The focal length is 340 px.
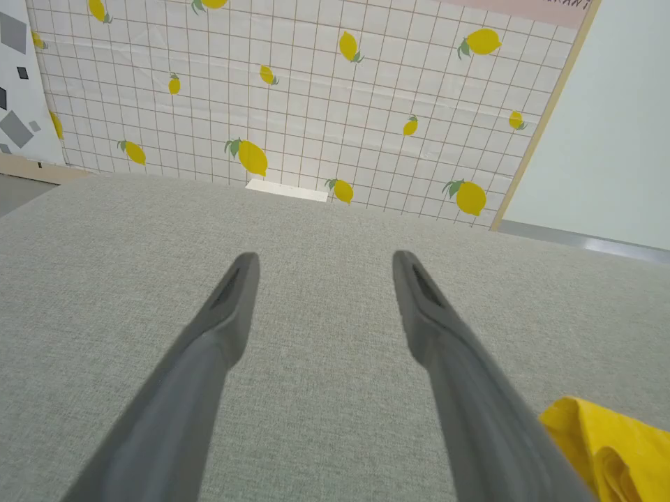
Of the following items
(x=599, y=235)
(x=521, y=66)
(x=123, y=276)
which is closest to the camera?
(x=123, y=276)

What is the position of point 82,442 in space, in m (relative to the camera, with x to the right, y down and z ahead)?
(-0.123, 0.094, 0.156)

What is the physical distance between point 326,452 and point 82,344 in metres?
0.16

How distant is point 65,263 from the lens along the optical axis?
253 mm

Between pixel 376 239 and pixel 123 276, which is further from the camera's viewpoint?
pixel 376 239

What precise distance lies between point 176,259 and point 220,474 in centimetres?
17.0

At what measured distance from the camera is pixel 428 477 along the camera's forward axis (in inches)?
6.74

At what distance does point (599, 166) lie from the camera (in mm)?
1031

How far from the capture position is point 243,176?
932 mm

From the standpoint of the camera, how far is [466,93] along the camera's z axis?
780 mm

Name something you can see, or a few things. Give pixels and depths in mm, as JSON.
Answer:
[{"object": "garment", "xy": [634, 453], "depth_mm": 177}, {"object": "lemon-print wall", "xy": [285, 104], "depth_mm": 817}]

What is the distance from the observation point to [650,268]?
0.42 metres

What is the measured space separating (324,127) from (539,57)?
492mm

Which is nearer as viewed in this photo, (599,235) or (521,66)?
(521,66)

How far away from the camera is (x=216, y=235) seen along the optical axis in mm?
310

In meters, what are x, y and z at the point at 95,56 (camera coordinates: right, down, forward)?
(-0.594, -0.485, 0.773)

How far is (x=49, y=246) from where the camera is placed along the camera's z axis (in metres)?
0.27

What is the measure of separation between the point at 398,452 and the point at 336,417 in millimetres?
35
